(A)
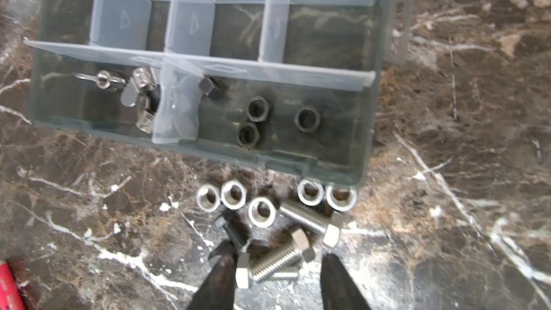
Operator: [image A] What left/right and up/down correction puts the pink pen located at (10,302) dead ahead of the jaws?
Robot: 30.0 centimetres to the left, then 19.9 centimetres down.
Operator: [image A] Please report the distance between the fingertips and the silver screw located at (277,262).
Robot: 10.3 centimetres.
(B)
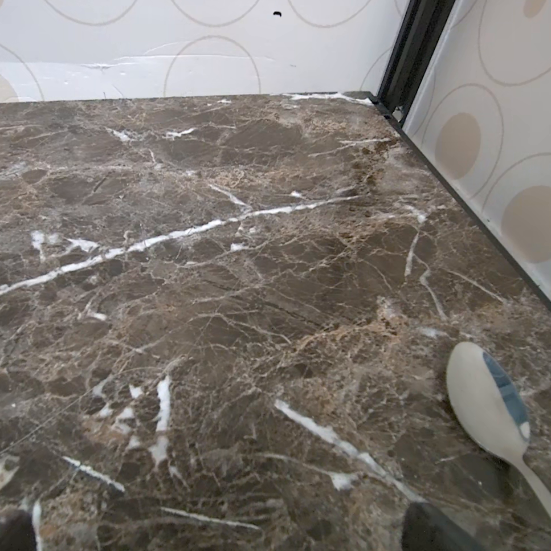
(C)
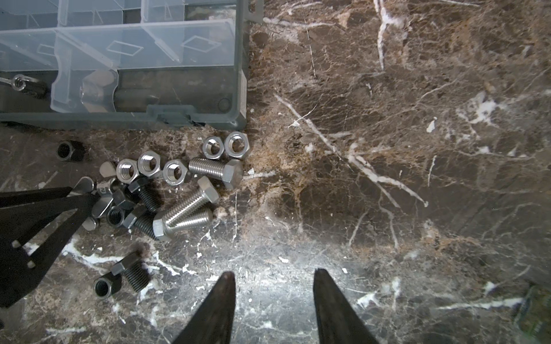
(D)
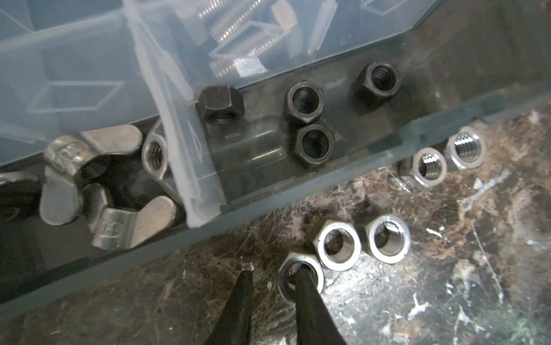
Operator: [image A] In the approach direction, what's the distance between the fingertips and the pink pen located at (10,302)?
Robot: 10.5 centimetres.
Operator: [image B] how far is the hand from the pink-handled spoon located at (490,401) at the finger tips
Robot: 15.6 centimetres.
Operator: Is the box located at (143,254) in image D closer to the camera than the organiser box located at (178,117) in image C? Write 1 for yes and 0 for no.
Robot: 1
